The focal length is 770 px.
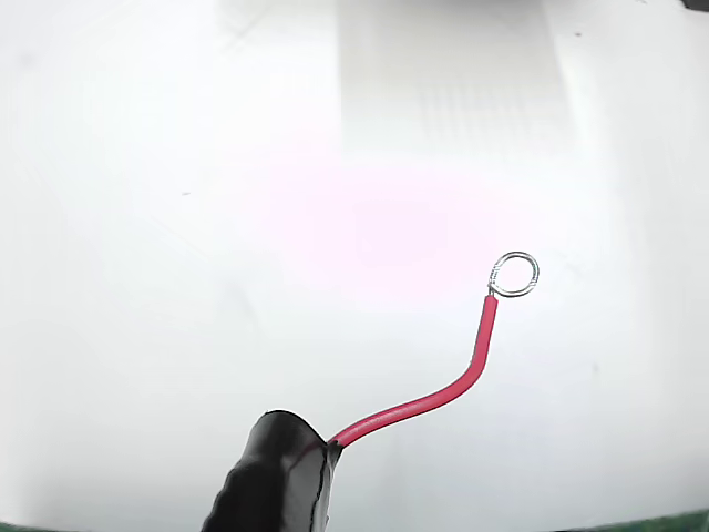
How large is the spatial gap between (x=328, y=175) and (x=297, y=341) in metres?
0.063

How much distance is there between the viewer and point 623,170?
0.271 m

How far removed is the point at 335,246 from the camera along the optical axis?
0.851 ft

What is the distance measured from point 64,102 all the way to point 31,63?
1.47 inches

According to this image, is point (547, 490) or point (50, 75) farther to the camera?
point (50, 75)

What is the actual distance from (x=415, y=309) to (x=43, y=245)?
0.140 metres

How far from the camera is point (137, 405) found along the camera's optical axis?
23.6 centimetres

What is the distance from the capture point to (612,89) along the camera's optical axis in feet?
0.946

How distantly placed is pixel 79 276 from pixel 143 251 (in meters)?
0.026

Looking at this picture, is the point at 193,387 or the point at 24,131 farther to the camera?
the point at 24,131

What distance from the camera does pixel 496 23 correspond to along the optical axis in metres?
0.306

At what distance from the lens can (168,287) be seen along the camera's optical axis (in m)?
0.254

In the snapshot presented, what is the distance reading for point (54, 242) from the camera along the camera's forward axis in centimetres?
26.3

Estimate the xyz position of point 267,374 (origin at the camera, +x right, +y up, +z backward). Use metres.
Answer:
(-0.034, -0.033, -0.240)

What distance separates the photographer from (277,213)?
0.265 m

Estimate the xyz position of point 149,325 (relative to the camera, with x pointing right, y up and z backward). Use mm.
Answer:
(-76, -19, -248)
